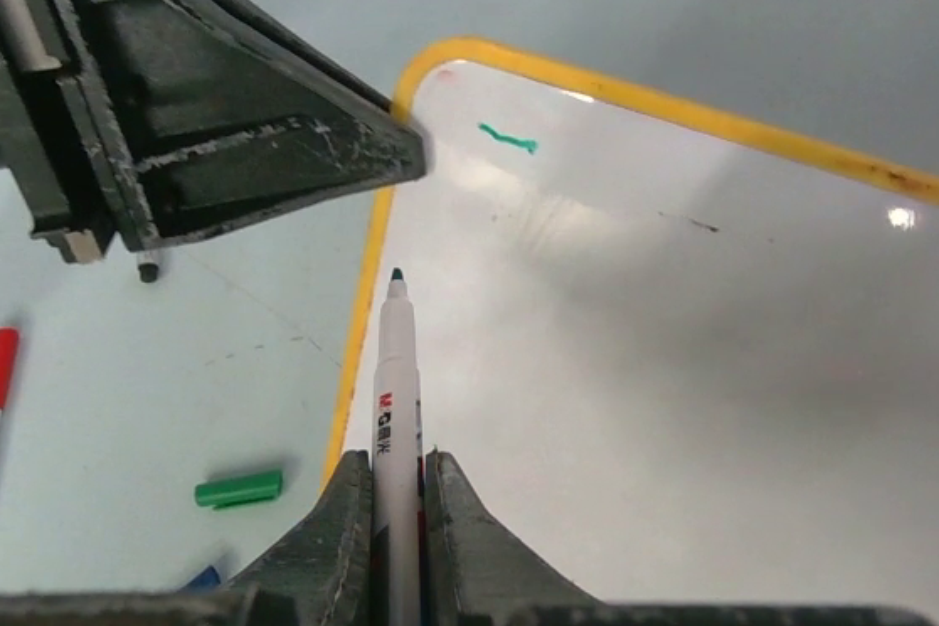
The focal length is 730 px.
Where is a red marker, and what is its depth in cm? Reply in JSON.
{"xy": [5, 337], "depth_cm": 37.1}
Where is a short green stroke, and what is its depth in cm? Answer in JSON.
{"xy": [527, 145], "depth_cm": 21.0}
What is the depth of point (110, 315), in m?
0.379
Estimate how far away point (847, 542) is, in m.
0.232
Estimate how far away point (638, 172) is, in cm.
20.2
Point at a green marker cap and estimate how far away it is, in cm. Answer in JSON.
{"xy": [254, 488], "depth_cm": 34.2}
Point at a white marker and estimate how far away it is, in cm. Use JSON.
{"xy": [397, 465], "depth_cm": 12.7}
